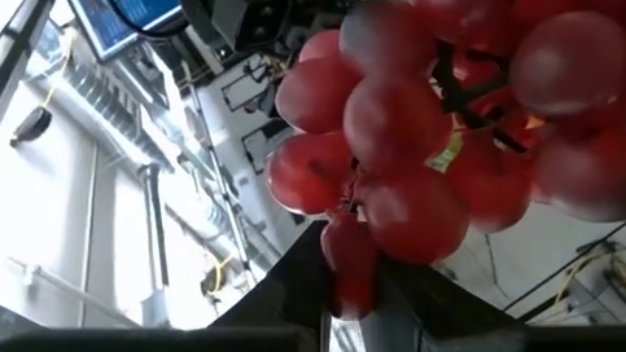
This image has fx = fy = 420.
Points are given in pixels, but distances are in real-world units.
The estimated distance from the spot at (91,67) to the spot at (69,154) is 82 cm.
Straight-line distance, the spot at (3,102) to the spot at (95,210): 118 cm.
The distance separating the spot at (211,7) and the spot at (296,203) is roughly 30 cm.
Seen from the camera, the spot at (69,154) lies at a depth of 359 cm.
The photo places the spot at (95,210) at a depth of 356 cm.
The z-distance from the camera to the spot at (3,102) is 268 cm.
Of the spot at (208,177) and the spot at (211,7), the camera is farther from the spot at (208,177).
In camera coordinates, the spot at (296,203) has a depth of 10 cm.
